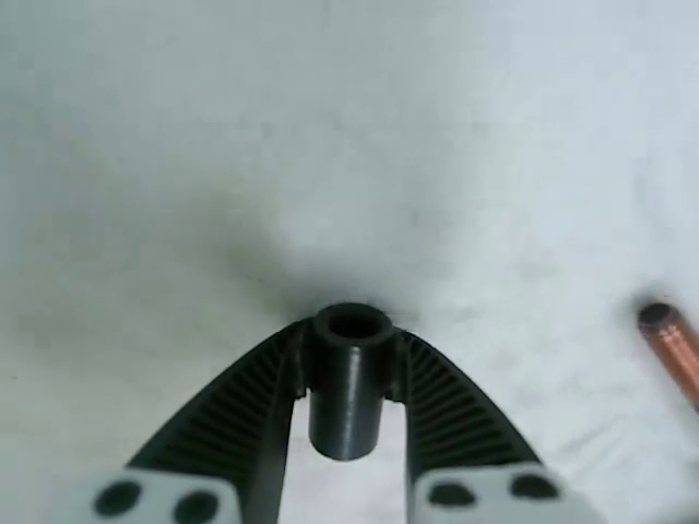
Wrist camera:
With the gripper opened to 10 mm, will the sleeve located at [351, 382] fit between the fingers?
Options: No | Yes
No
